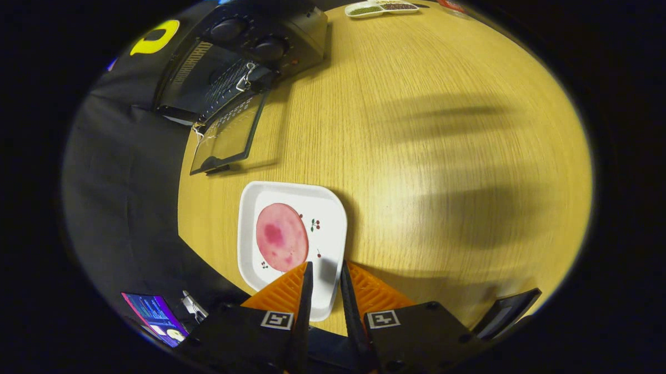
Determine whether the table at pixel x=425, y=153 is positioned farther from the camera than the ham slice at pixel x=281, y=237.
no
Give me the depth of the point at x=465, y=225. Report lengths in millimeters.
approximately 116 millimeters
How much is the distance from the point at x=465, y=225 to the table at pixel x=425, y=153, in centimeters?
approximately 8.1 centimeters
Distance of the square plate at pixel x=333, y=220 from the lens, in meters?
approximately 0.166 meters
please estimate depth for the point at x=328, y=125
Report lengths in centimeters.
approximately 19.9 centimeters
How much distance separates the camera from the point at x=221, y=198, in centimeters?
approximately 29.7 centimeters
